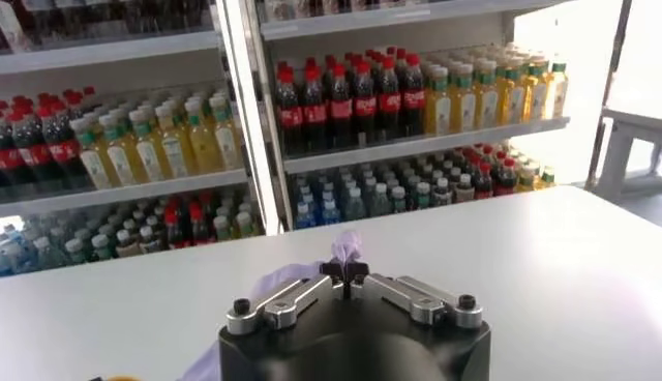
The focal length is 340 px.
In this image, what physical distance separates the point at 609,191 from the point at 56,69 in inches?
68.37

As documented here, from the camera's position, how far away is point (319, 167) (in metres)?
0.979

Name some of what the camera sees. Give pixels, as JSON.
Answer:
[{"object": "lavender cloth", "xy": [344, 247]}]

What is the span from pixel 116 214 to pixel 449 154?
118.2 cm

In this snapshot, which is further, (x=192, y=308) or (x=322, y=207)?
(x=322, y=207)

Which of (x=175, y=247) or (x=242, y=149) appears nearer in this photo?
(x=242, y=149)

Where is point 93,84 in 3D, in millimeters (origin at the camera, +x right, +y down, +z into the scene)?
(-821, -366, 1142)

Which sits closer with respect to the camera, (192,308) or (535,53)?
(192,308)

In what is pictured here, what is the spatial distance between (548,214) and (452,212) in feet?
0.392

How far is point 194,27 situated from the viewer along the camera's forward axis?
33.47 inches

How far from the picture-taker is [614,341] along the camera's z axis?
266 millimetres

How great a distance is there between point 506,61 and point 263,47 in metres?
0.692

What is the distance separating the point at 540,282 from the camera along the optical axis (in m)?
0.332

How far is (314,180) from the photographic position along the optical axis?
1.238 meters

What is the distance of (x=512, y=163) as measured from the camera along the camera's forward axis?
3.456 ft

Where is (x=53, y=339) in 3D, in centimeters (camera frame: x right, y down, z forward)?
(-27.7, 14.4, 33.0)

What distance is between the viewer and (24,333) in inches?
13.45

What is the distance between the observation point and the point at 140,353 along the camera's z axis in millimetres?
303
